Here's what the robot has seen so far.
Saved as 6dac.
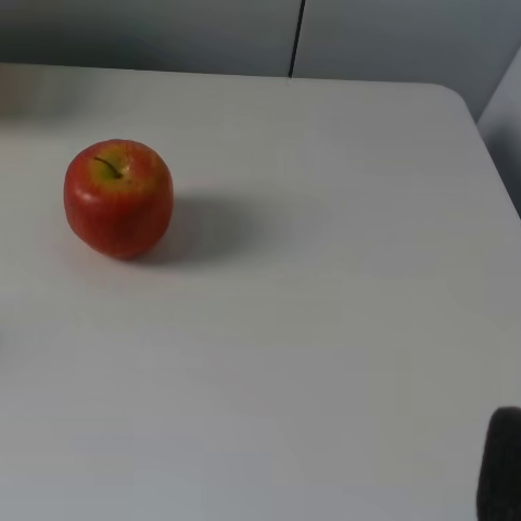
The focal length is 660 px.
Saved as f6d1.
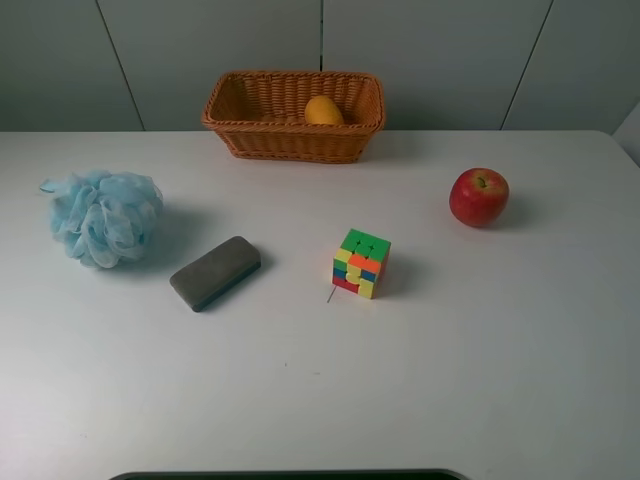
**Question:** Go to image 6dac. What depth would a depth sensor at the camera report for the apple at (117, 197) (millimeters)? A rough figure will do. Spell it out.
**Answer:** four hundred forty-four millimetres

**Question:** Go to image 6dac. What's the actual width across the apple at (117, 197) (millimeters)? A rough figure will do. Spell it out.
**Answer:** seventy-five millimetres

